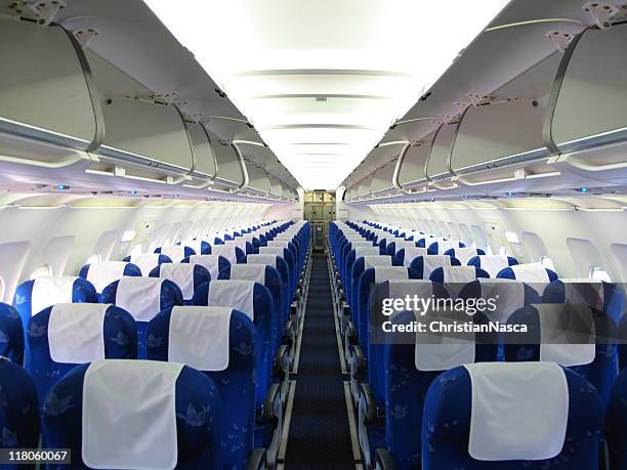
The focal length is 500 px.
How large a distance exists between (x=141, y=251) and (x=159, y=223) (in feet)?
3.00

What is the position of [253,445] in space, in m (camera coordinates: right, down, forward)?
(-0.40, 1.42, 3.38)

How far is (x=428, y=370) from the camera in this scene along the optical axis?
294cm

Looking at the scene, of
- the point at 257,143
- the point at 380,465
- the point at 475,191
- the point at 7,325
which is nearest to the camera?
the point at 380,465

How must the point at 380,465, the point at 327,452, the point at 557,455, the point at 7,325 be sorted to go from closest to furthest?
the point at 557,455
the point at 380,465
the point at 7,325
the point at 327,452

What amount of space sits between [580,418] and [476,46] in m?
1.92

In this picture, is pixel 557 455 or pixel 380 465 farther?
pixel 380 465

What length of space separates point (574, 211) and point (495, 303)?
2510 millimetres

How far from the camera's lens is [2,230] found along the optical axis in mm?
5371

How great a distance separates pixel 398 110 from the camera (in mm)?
4293

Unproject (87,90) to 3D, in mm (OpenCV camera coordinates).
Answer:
(-1211, -774, 2697)

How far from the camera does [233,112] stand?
481 centimetres

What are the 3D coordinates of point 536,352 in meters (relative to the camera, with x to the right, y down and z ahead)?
(1.39, 0.73, 3.14)

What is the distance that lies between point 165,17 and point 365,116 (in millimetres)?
3452

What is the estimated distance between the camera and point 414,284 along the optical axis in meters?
4.52

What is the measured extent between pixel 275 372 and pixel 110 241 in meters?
5.46

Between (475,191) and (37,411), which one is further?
(475,191)

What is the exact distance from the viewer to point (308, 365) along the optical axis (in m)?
7.37

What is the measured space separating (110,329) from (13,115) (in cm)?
138

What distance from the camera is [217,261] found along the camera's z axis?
7160 mm

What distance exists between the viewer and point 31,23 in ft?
7.82

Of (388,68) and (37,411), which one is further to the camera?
(388,68)

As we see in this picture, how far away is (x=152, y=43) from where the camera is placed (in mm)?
2738
